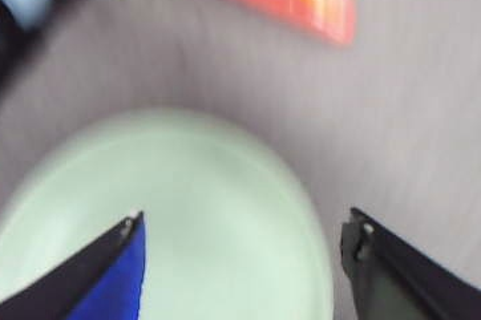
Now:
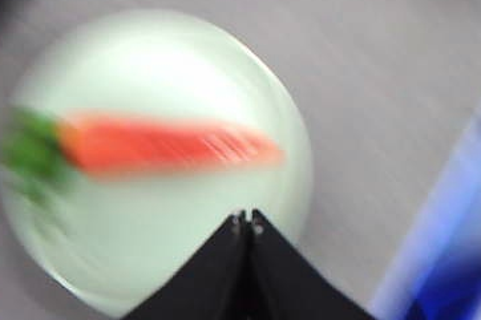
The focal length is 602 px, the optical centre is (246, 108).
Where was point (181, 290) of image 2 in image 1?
on the gripper
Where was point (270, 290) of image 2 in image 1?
on the gripper
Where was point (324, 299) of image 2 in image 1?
on the gripper
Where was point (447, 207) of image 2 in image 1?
out of view
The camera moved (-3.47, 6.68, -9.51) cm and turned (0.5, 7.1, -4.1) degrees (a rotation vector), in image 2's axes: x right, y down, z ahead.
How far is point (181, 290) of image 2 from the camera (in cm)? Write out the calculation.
In image 1: it moves with the camera, so can't triangulate
Depth by eye ≈ 9.3 cm
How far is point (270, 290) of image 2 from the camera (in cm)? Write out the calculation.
In image 1: it moves with the camera, so can't triangulate
Depth by eye ≈ 9.4 cm
